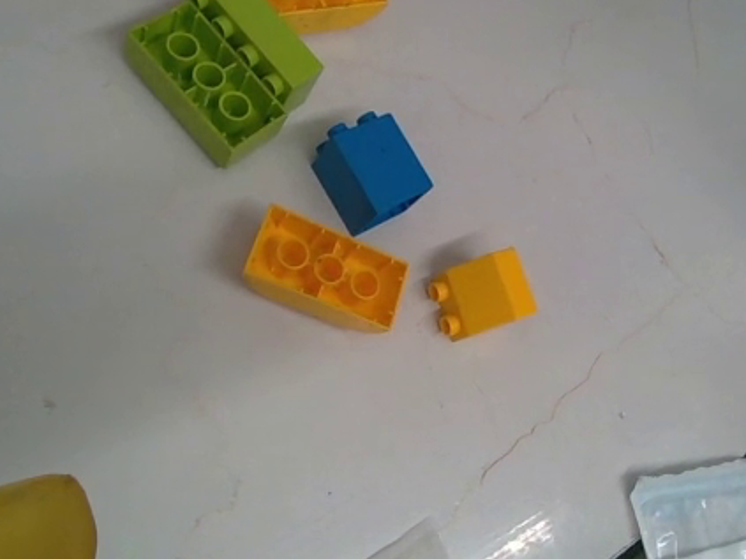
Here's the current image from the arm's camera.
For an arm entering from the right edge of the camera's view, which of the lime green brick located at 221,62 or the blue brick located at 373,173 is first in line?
The blue brick

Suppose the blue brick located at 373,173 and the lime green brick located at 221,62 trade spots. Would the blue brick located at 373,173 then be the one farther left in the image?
Yes

